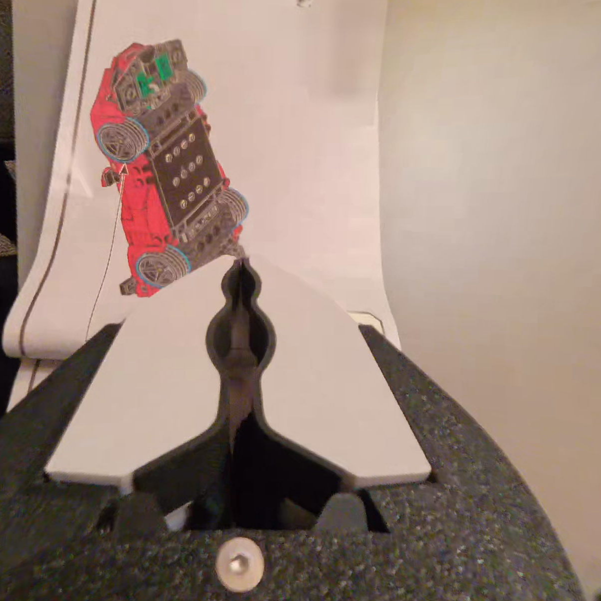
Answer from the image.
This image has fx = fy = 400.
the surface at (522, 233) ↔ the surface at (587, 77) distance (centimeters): 8.9
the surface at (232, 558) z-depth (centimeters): 5.2
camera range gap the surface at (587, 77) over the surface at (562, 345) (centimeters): 3.2
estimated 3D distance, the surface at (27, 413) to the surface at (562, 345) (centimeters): 17.9
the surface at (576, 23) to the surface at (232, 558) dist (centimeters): 26.7
